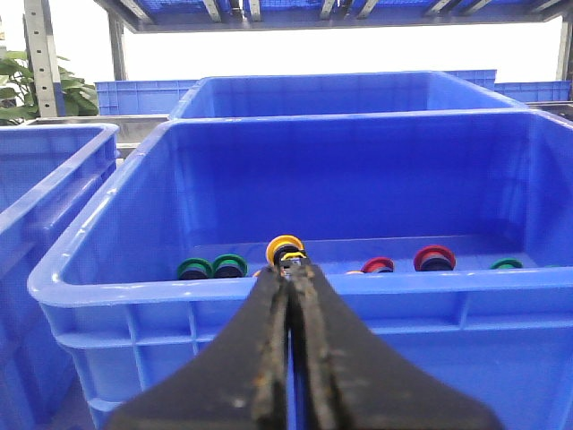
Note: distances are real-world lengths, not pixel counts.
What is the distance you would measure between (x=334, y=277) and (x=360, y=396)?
0.513ft

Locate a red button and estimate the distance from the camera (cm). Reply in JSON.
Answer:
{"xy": [434, 259], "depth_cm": 41.4}

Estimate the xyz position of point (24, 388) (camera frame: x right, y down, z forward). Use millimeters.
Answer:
(-174, 128, 293)

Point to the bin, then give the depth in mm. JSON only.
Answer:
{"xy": [117, 289], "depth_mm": 209}

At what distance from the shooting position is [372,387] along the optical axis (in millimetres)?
63

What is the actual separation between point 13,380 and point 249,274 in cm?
25.1

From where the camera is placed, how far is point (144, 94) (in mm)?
1522

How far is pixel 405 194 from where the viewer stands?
1.745ft

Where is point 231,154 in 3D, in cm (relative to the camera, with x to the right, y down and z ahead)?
(-6.4, -4.7, 50.5)

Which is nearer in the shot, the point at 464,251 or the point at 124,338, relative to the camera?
the point at 124,338

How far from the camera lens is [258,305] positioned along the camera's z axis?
94 millimetres

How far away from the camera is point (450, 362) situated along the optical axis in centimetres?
23.5

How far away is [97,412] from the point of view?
0.243 m

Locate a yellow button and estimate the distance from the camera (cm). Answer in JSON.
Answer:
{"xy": [285, 247], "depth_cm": 43.3}

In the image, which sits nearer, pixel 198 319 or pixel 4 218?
pixel 198 319

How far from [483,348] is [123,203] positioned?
0.835 feet

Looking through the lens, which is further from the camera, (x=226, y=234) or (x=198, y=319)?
(x=226, y=234)

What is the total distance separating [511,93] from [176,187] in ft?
4.744

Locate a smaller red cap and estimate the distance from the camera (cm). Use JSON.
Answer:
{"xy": [379, 264], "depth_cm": 45.8}

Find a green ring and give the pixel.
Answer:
(507, 264)

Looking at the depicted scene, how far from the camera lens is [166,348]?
220 millimetres

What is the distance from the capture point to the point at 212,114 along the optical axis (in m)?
0.791
